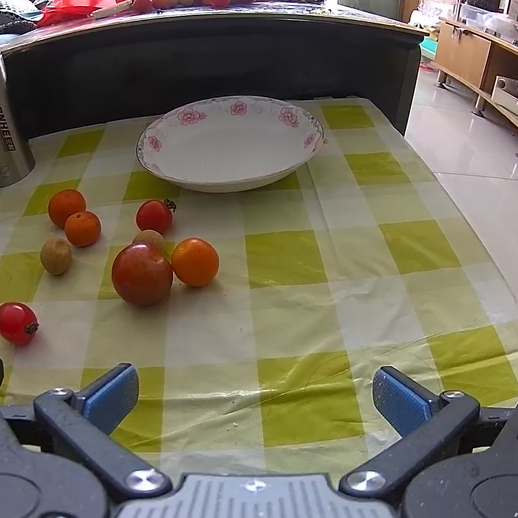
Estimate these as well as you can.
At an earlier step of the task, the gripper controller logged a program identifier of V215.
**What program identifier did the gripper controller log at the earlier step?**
The gripper controller logged the program identifier V215.

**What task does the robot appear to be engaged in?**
The robot appears to be preparing to pick up items from the table, possibly to place them elsewhere.

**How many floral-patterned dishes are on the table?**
There is one floral-patterned dish on the table.

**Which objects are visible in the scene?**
The scene contains a white dish with pink flowers, red and orange round produce, small brownish round items, a metallic container, a checkered tablecloth, a wooden cabinet and a gripper.

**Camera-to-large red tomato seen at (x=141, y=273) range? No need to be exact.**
230 millimeters

